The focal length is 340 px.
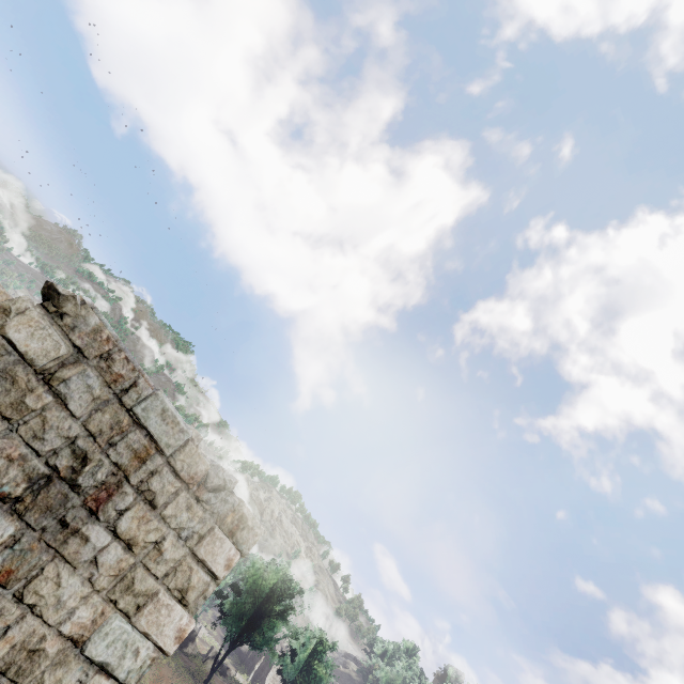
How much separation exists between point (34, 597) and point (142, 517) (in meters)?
1.04

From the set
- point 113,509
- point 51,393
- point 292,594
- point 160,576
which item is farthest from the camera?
point 292,594

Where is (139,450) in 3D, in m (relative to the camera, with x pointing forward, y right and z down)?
(4.05, -2.40, 1.28)

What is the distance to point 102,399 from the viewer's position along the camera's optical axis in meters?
3.82

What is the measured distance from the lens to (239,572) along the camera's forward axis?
1389 inches

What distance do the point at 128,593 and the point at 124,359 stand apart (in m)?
2.67

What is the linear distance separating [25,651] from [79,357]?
9.30 ft

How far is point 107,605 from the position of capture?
3752mm

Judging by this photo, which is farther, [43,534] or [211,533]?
[211,533]

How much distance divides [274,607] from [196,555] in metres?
41.0

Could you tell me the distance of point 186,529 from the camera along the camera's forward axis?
14.4 ft

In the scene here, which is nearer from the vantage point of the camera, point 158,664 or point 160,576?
point 160,576

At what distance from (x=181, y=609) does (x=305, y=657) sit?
165 ft

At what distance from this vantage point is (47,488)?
11.3ft

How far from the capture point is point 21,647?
3264 millimetres

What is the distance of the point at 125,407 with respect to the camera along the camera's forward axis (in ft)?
13.0

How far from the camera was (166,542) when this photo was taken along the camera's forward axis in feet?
13.8

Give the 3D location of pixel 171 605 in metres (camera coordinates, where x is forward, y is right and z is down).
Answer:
(4.15, -2.07, 3.20)

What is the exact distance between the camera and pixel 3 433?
3.26 m

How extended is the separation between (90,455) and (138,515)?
919 millimetres

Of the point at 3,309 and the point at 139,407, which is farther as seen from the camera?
the point at 139,407

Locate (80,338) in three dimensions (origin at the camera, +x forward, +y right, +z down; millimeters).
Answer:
(3715, -2838, -41)

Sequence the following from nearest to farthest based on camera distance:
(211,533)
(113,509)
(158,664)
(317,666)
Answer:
(113,509), (211,533), (158,664), (317,666)
